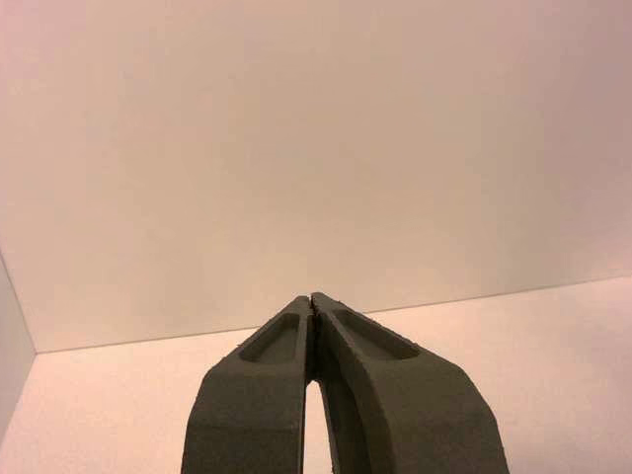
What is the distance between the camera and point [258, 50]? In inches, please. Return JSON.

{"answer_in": 20.0}

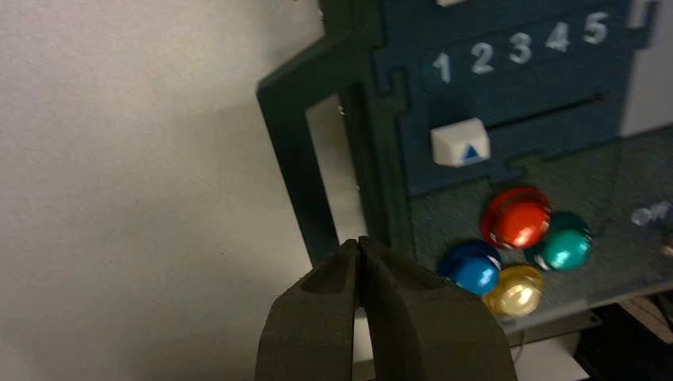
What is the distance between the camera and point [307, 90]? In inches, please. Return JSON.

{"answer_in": 4.9}

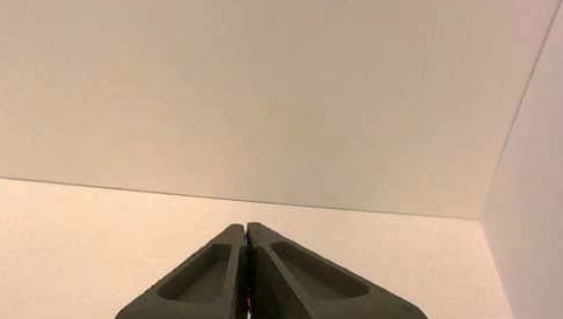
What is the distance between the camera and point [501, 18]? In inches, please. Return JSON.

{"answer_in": 23.2}

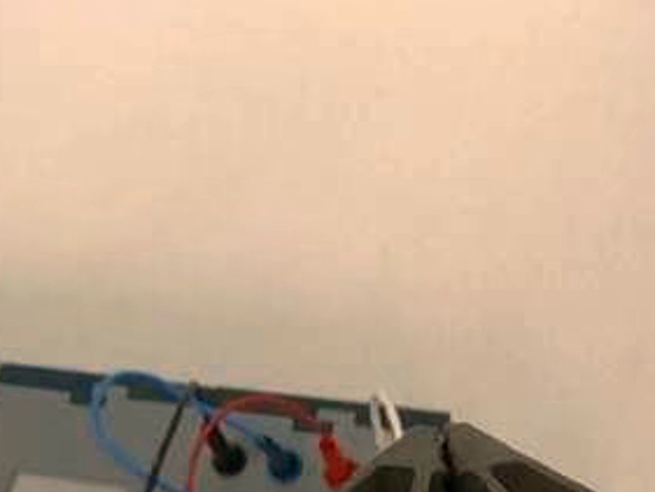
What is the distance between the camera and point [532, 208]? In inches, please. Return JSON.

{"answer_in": 21.5}

